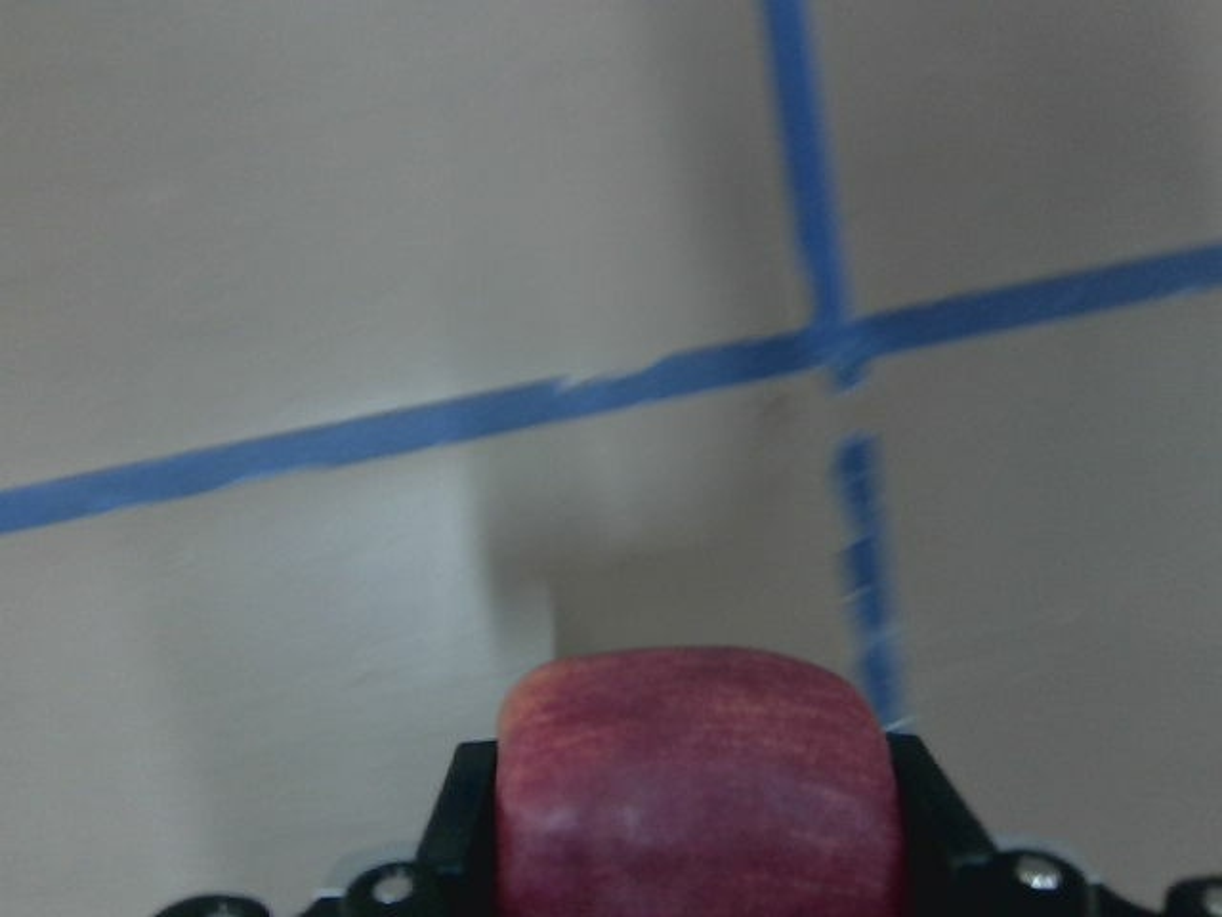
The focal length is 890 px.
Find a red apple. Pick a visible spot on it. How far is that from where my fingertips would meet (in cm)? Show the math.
Where the fingertips would meet: pixel (684, 779), depth ≈ 16.0 cm
Red apple: pixel (676, 782), depth ≈ 13.2 cm
Forward = object depth - fingertip depth = 13.2 - 16.0 = -2.8 cm
Right of the fingertips ≈ -0.3 cm
Down from the fingertips ≈ -1.0 cm
Total distance = sqrt(forward^2 + right^2 + down^2) = sqrt((-2.8)^2 + (-0.3)^2 + (-1.0)^2) = 3.0 cm
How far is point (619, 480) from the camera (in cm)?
22.7
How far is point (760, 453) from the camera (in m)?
0.229
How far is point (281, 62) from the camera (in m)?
0.217
